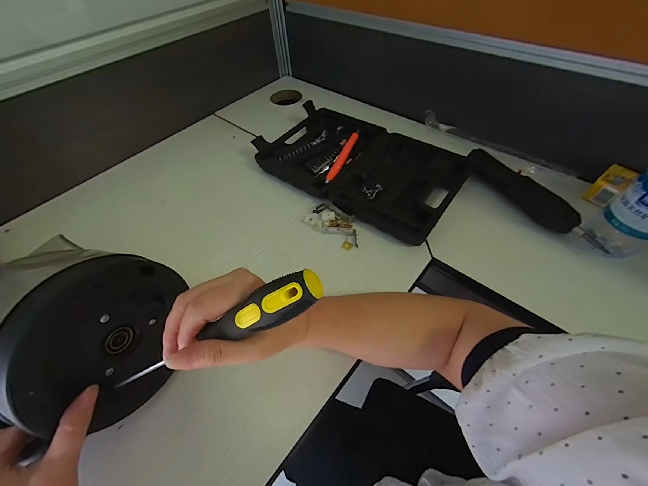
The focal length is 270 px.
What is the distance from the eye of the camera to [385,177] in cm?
47.9

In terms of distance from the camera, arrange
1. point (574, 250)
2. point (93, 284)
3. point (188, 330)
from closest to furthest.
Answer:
point (188, 330) → point (93, 284) → point (574, 250)

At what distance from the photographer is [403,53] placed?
0.573 meters

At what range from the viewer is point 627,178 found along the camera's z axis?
39.6 cm

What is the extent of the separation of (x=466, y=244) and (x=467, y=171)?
0.125 m

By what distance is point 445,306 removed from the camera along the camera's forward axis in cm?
30.1

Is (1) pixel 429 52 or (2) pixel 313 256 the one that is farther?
(1) pixel 429 52

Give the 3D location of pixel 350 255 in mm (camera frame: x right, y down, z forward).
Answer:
(39, 18, 396)

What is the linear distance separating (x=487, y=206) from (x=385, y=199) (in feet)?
0.514

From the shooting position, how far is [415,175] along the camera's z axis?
47.8cm

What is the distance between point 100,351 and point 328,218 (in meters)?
0.313

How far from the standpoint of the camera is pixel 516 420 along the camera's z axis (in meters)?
0.220

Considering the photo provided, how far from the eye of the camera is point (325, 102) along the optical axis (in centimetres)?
66.6

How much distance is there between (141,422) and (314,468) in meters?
0.310

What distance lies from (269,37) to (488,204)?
25.67 inches

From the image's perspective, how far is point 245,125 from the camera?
624mm

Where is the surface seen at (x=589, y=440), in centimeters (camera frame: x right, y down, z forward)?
(15.2, 11.3, 15.6)

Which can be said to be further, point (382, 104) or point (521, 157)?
point (382, 104)

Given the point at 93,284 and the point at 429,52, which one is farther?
the point at 429,52

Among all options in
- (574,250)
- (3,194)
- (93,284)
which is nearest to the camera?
(93,284)

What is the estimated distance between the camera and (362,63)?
2.182 ft

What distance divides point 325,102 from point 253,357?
0.633 m

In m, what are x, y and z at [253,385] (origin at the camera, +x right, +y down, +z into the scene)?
(-0.078, 0.160, 0.307)
